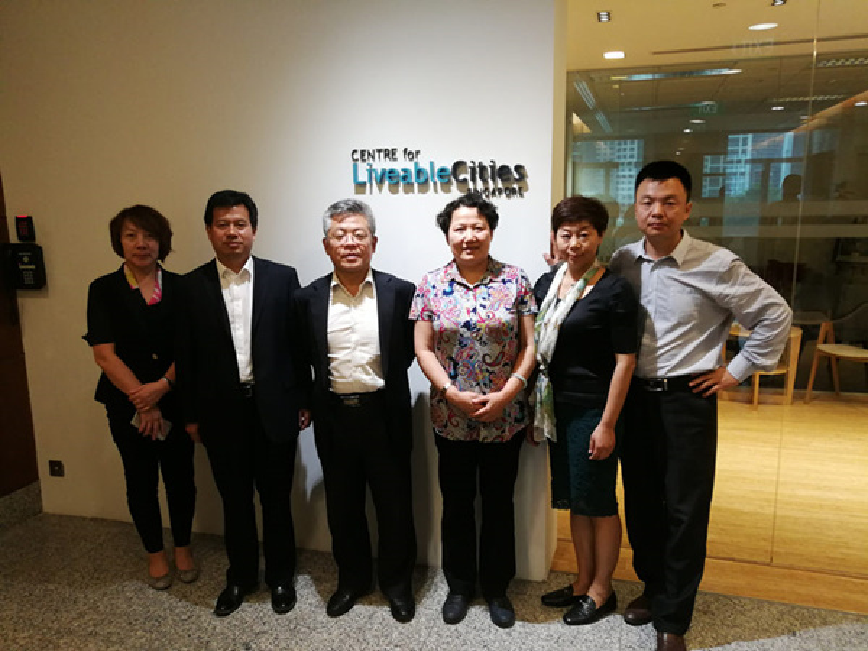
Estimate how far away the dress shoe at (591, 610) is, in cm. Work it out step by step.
Edge pixels: (564, 613), (617, 608)
Real size across the line of sight ≈ 20.8 cm
Size in the image = sqrt((617 - 564)^2 + (613 - 608)^2) = 53 px
Focal length ≈ 680 px
Distance from the camera = focal length * real size / size in the image = 680 * 20.8 / 53 = 266.9 cm
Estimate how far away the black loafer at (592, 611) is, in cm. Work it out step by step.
Edge pixels: (564, 613), (616, 608)
Real size across the line of sight ≈ 20.6 cm
Size in the image = sqrt((616 - 564)^2 + (613 - 608)^2) = 52 px
Distance from the camera = focal length * real size / size in the image = 680 * 20.6 / 52 = 269.4 cm
